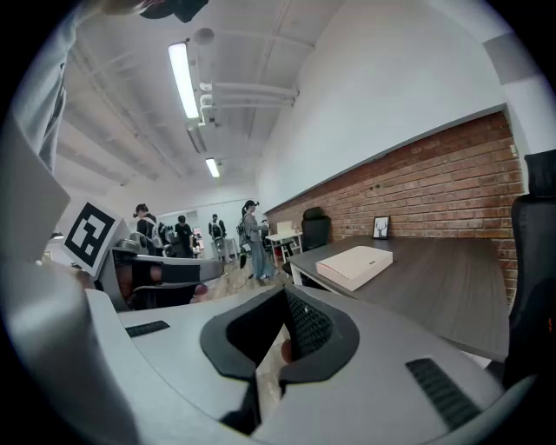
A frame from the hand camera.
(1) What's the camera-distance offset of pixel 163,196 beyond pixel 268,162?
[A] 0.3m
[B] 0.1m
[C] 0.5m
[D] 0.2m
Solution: C
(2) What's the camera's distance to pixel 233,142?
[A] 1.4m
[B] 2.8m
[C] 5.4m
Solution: B
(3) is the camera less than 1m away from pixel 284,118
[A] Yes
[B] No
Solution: B
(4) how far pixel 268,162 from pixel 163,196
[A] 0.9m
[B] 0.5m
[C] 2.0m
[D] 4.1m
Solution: D
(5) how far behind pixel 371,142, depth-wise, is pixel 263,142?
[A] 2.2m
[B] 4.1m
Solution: A
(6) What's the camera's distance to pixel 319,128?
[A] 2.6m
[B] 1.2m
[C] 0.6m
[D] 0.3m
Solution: B
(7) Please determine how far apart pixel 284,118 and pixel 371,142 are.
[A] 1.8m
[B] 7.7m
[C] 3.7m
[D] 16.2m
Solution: A
